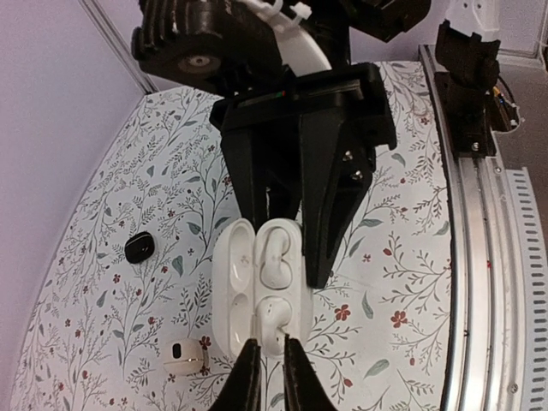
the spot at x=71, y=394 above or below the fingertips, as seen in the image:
below
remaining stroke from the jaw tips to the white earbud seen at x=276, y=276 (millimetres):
35
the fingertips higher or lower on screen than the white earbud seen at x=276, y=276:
lower
